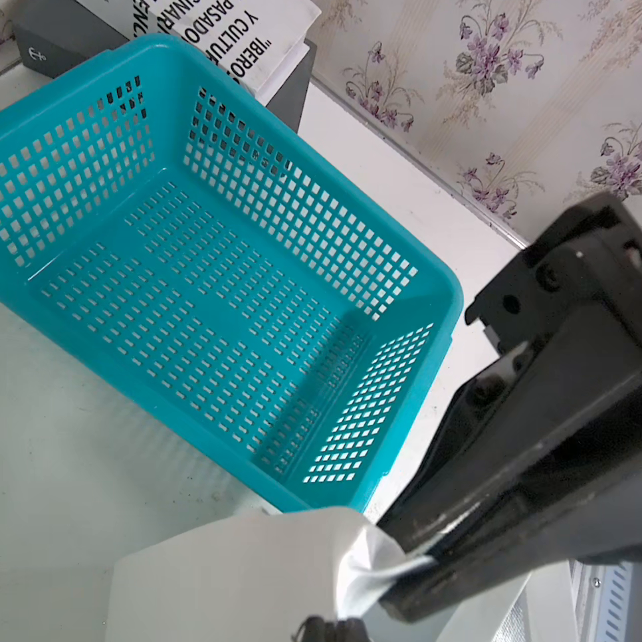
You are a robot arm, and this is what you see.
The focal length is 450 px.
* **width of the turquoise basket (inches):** 14.1
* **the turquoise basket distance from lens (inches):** 17.1
